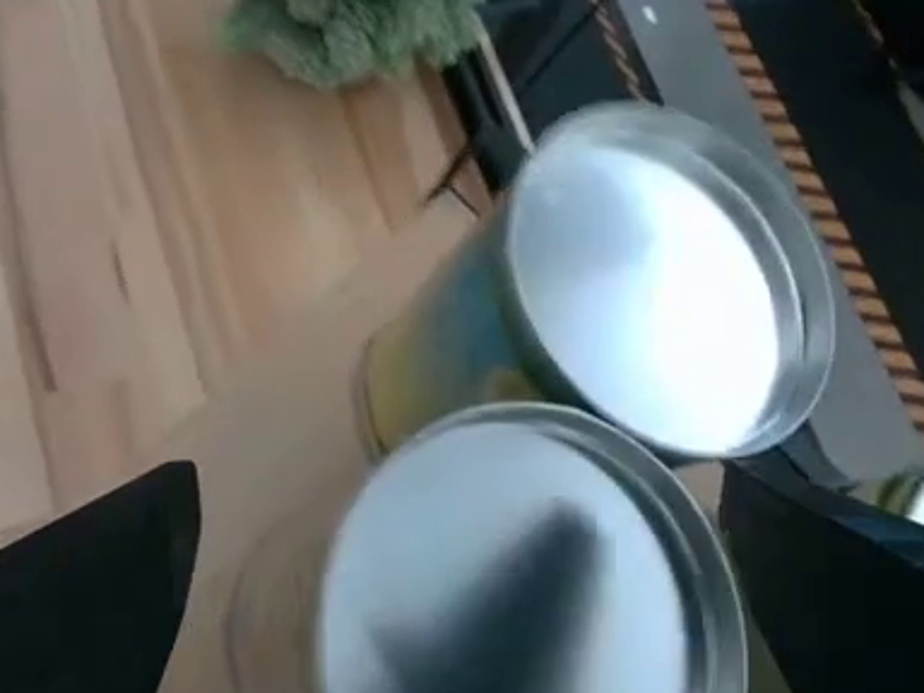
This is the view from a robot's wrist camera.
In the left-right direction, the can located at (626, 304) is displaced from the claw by 2.9 centimeters to the right.
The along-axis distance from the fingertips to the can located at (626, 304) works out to 3.5 centimeters.
